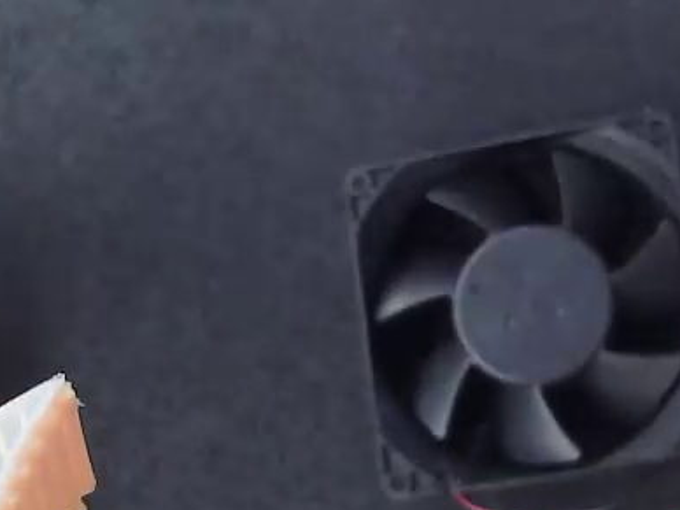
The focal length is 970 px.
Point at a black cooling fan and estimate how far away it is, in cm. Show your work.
Location: (538, 321)
Opposite edges: (498, 143), (564, 485)
Apparent size = sqrt((564 - 498)**2 + (485 - 143)**2) = 348 px
True size ~ 9.5 cm
Distance from the camera = focal length * true size / apparent size = 970 * 9.5 / 348 = 26.5 cm
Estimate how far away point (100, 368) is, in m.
0.305
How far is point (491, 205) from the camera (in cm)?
26.7
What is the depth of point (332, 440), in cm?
28.8
